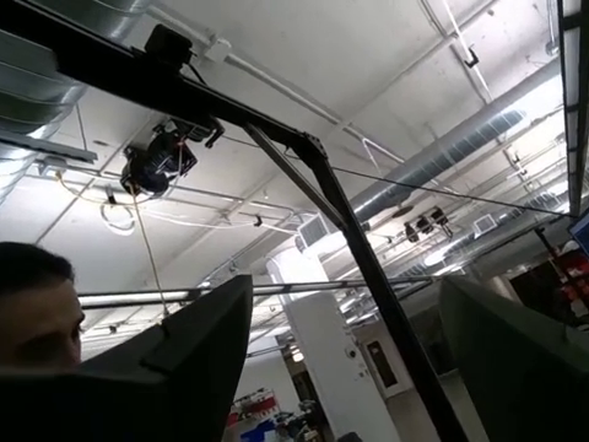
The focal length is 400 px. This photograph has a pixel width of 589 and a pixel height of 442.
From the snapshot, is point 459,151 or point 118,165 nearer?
point 118,165

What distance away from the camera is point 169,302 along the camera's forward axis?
3.057m

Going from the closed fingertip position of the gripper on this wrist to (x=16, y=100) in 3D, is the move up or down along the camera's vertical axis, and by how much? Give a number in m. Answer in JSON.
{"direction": "up", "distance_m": 0.461}

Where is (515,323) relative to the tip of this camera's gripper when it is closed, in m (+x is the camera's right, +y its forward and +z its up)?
(0.027, -0.035, 0.000)

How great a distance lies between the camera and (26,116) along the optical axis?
1.553m

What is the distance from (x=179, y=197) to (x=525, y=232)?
14.925ft

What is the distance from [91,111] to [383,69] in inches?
79.97

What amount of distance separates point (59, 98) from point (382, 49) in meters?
2.108

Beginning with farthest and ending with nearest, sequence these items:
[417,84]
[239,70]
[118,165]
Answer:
1. [417,84]
2. [118,165]
3. [239,70]

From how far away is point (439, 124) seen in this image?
392.4 cm

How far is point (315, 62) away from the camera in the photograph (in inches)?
106.49

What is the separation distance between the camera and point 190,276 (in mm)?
4948

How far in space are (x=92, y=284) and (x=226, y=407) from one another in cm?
449.8

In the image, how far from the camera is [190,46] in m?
0.586

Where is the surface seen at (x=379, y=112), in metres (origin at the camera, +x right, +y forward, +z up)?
(0.738, 3.406, 0.937)

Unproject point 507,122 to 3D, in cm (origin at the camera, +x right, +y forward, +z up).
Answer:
(183.8, 334.5, 85.2)

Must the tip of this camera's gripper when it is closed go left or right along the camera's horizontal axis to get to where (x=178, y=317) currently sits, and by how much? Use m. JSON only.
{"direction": "left", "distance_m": 0.037}

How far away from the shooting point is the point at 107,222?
2957mm

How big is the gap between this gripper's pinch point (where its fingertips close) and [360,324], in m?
5.796

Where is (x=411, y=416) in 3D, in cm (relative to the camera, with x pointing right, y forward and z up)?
(146.8, 488.2, -244.9)

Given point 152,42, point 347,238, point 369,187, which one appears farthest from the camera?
point 369,187

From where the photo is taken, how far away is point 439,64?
3157mm

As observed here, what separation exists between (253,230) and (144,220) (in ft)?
4.377

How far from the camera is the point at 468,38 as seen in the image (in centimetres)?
297.1

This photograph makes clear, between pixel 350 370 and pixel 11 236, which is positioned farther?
pixel 350 370

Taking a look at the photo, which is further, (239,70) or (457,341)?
(239,70)

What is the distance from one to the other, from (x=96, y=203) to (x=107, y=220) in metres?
0.203
